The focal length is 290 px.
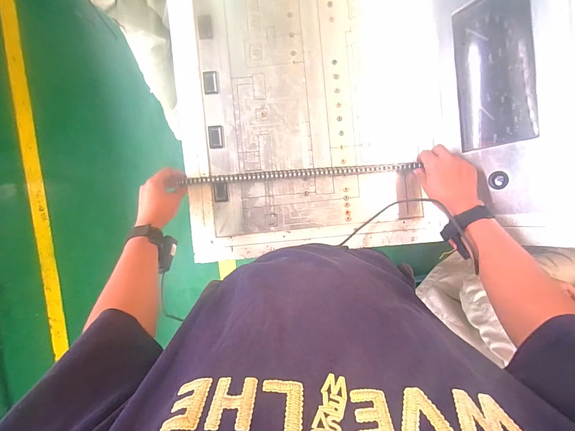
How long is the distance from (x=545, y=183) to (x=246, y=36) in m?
0.590

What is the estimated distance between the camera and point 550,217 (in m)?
0.442

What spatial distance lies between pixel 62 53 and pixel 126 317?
139.9cm

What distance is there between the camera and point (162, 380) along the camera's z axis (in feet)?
0.805

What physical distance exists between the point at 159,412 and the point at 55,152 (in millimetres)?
1510

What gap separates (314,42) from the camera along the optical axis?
0.590 meters

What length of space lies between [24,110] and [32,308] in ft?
3.082

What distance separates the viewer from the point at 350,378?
0.236 metres

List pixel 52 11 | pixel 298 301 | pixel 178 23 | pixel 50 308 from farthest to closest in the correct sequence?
1. pixel 50 308
2. pixel 52 11
3. pixel 178 23
4. pixel 298 301

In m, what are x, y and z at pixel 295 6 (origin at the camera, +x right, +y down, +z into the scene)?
(0.016, -0.420, 0.582)

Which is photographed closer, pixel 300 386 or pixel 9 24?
pixel 300 386

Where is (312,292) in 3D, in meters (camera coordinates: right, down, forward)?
(0.028, 0.086, 0.323)

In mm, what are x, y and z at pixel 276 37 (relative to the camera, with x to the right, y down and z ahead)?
(-23, -363, 589)

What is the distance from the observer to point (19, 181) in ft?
4.625

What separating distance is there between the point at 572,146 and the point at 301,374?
0.484 m

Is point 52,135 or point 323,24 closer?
point 323,24

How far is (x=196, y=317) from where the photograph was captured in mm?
339

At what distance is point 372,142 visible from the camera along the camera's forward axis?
603mm

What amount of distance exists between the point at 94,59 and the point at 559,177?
1572mm

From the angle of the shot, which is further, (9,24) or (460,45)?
(9,24)

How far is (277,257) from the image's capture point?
410 millimetres

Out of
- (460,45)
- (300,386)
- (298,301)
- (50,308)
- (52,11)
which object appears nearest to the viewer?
(300,386)

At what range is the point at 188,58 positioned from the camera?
589 mm
